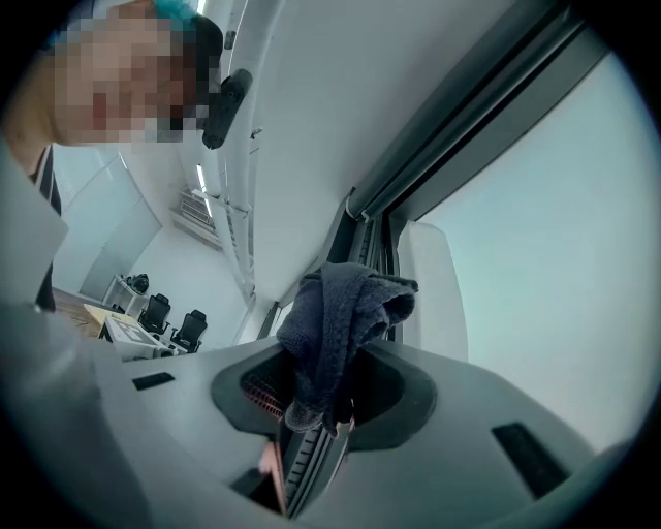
cloth visible - Yes.
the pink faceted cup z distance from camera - Pink faceted cup not visible.
